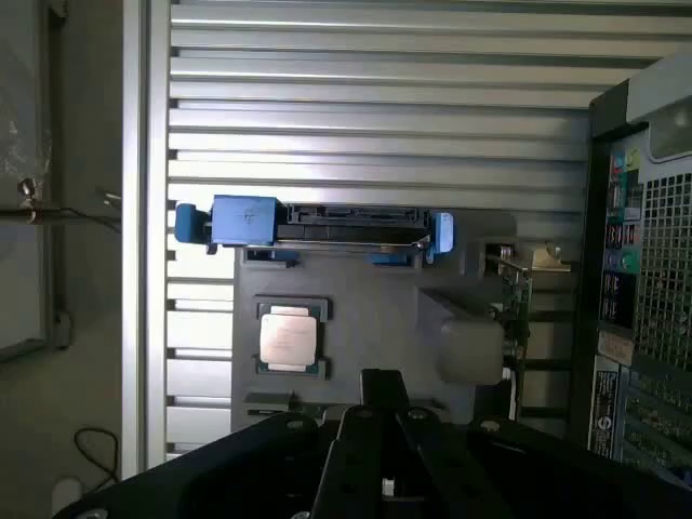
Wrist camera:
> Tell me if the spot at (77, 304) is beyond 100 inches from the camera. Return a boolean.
false
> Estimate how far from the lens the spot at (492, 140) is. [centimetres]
33.2 centimetres
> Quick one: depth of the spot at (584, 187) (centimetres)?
33.2 centimetres
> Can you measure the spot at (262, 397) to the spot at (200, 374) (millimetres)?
59 millimetres
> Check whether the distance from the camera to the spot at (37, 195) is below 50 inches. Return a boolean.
true
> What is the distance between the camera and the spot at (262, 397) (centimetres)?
32.8 centimetres
